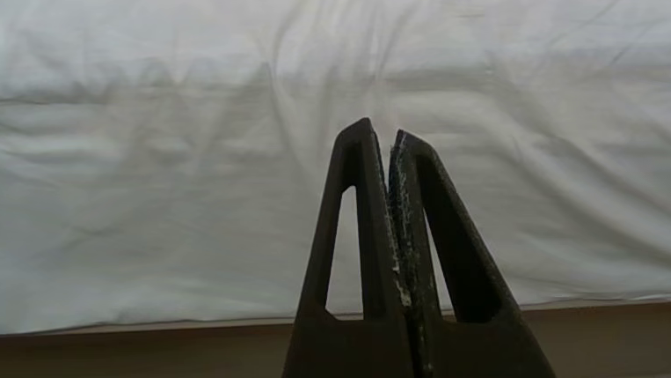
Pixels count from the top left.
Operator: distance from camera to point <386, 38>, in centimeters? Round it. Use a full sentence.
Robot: The distance between the lens and point <386, 38> is 36 centimeters.
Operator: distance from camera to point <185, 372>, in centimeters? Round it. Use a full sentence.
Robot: The distance between the lens and point <185, 372> is 79 centimeters.
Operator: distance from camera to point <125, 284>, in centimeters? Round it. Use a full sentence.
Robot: The distance between the lens and point <125, 284> is 46 centimeters.
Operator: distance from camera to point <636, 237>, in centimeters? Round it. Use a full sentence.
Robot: The distance between the lens and point <636, 237> is 44 centimeters.
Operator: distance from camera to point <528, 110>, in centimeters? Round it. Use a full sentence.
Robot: The distance between the lens and point <528, 110> is 37 centimeters.
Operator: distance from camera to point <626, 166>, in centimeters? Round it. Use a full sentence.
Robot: The distance between the lens and point <626, 166> is 39 centimeters.
